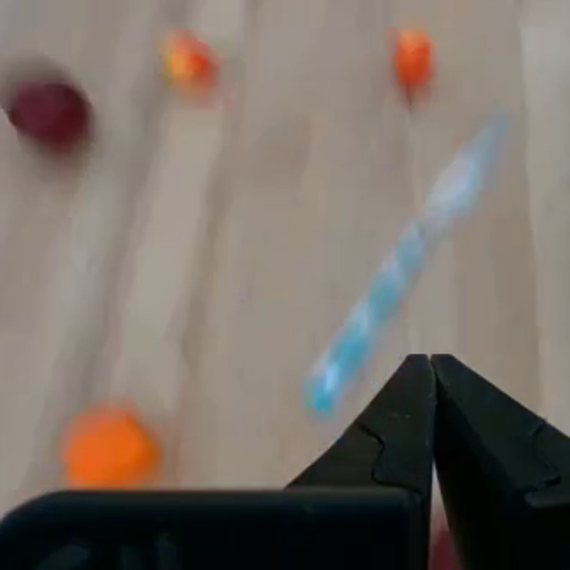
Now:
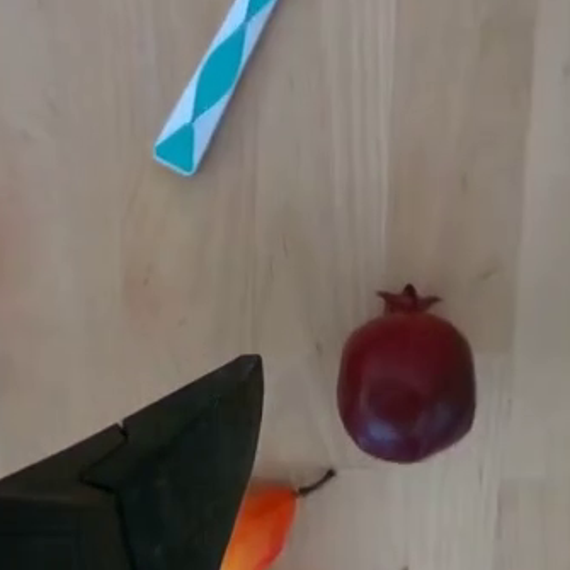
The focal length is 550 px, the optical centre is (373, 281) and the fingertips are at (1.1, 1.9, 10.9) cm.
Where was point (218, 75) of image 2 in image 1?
[341, 350]
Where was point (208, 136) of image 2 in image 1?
[333, 385]
